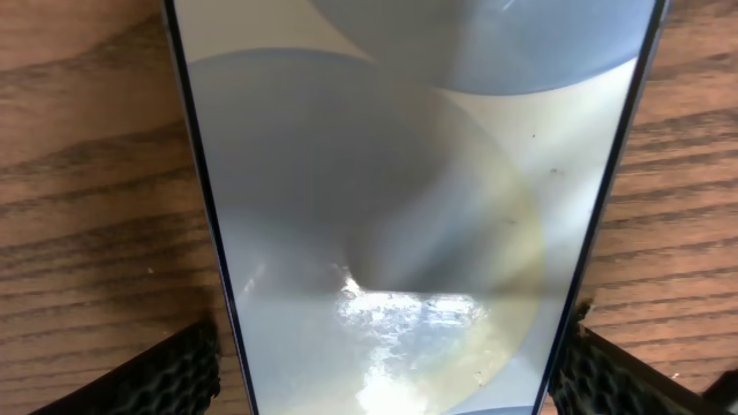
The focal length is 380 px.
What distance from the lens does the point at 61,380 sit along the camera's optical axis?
0.339 ft

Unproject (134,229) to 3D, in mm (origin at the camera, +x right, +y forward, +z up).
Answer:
(-52, 82, -5)

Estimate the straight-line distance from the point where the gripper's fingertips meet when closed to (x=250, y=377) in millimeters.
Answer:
31

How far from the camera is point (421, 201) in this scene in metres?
0.07

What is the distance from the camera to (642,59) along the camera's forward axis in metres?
0.07

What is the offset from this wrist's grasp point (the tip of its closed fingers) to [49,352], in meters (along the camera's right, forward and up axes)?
(-0.084, 0.003, -0.004)

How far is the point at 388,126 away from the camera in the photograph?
6.6cm

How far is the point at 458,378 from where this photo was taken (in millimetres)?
94

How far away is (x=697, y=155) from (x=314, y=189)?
0.08 meters

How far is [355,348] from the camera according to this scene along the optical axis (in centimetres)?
8.9

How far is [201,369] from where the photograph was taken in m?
0.09

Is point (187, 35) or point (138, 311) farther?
point (138, 311)

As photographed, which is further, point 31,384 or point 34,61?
point 31,384

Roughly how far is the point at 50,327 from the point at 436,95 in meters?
0.11

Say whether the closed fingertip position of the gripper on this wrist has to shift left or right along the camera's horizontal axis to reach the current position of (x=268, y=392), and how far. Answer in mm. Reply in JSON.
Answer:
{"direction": "left", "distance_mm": 26}

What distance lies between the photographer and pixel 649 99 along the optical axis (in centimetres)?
7.0

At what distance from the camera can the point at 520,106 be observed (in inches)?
2.57

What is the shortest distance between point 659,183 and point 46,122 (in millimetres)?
123

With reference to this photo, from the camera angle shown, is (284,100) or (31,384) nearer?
(284,100)

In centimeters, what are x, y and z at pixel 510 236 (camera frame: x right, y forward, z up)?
(2.9, 7.7, -0.6)

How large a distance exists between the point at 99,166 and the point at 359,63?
5.7 cm

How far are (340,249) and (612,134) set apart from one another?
56 millimetres

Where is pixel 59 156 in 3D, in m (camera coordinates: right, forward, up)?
(-0.062, 0.074, 0.010)

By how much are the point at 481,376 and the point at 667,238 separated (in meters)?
0.05
